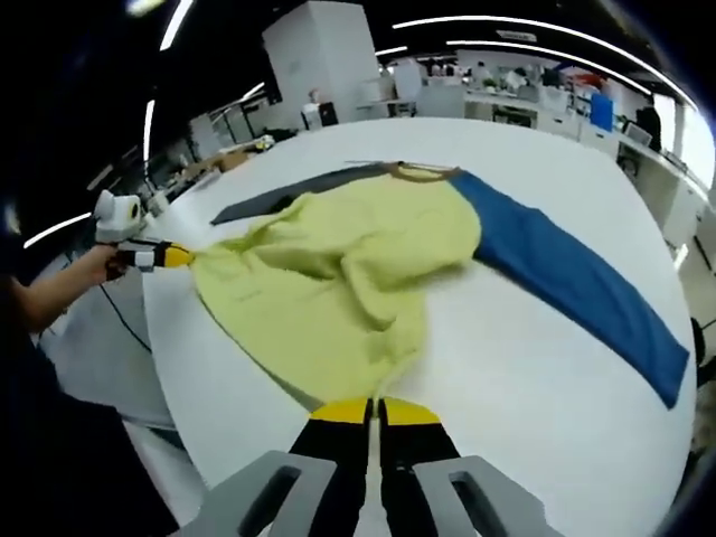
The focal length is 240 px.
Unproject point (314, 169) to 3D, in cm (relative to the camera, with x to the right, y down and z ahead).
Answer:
(-14.0, -30.1, 54.6)

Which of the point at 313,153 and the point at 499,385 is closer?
the point at 499,385

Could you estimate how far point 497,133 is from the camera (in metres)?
0.551

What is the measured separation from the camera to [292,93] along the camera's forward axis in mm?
2280

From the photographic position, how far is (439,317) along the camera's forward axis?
0.192 metres

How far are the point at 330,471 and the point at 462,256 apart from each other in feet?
0.679

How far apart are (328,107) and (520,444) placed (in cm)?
310.8

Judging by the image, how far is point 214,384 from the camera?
188 millimetres

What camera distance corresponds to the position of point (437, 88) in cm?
132.7

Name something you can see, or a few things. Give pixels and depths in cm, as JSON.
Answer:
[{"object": "blue sleeve", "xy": [571, 280], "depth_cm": 17.5}]

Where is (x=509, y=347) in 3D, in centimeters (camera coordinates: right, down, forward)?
(10.9, 4.7, 15.8)

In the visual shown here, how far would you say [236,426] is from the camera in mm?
156

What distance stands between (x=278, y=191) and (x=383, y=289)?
423 millimetres

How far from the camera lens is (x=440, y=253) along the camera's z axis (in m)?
0.217

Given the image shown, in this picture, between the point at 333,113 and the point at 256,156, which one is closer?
the point at 256,156

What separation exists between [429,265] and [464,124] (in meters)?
0.785

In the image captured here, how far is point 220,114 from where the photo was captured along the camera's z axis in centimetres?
358.6

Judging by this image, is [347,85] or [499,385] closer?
[499,385]
